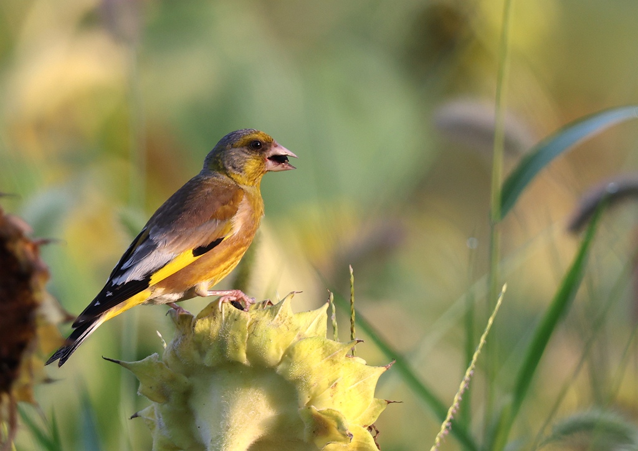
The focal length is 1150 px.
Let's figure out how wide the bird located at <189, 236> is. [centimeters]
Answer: 5.2
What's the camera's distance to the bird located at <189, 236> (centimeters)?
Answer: 45.0
